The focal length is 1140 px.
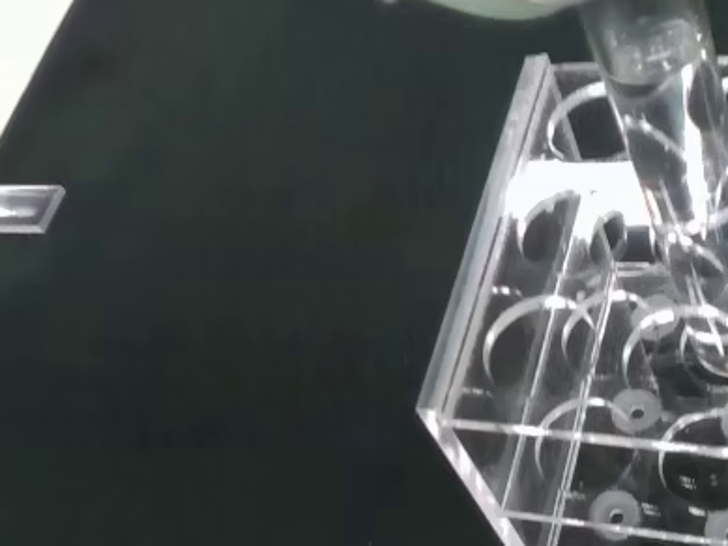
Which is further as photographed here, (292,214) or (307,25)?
(307,25)

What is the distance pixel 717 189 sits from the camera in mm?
186

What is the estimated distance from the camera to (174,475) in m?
0.293

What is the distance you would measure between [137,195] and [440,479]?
0.150 m

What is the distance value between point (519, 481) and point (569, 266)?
0.155 ft

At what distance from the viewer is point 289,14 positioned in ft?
1.269

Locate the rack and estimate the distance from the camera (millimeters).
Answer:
(594, 505), 244 millimeters

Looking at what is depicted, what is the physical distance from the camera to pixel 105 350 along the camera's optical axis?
0.327m

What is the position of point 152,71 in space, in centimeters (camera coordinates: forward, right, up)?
(39.6, -7.2, 6.9)

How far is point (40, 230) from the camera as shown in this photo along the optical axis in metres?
0.368

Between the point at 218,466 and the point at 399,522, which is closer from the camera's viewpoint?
the point at 399,522

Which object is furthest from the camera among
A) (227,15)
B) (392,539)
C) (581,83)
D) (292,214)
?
(227,15)

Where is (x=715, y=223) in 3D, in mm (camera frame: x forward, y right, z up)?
(190, 59, 8)

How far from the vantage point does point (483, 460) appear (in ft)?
0.691

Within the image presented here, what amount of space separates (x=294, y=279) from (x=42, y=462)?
0.084 meters

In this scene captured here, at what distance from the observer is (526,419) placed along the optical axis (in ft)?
0.723

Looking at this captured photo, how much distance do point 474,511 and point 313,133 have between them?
0.458 feet

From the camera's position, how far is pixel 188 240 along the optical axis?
1.121ft

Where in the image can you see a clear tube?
(691, 169)
